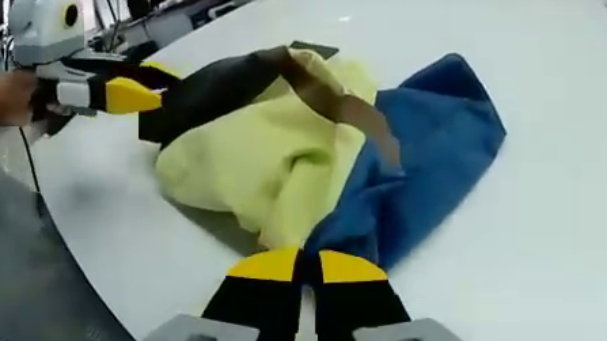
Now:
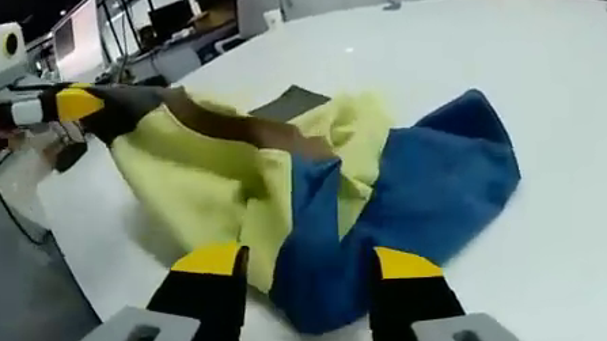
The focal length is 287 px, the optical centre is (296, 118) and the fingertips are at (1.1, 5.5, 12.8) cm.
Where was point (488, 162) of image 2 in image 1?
[472, 118]
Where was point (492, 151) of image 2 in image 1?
[475, 108]
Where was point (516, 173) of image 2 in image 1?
[501, 128]
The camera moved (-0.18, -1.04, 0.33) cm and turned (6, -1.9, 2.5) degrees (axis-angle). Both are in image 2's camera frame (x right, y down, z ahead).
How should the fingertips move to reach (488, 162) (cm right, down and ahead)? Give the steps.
Same point in image 1: (472, 118)
Lens distortion: too large to triangulate
Depth by eye ≈ 17.0 cm
Right of the camera ≈ 13.6 cm
Down from the camera ≈ 3.1 cm
Offset = (right, down, depth) − fingertips = (13.6, 3.1, 17.0) − (1.1, 5.5, 12.8) = (12.5, -2.4, 4.2) cm
Between the fingers? no
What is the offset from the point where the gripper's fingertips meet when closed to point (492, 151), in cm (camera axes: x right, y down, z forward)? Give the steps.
Same point in image 1: (475, 108)
Lens distortion: too large to triangulate
Depth by eye ≈ 17.4 cm
Right of the camera ≈ 14.3 cm
Down from the camera ≈ 2.4 cm
Offset = (right, down, depth) − fingertips = (14.3, 2.4, 17.4) − (1.1, 5.5, 12.8) = (13.2, -3.1, 4.6) cm
Between the fingers? no
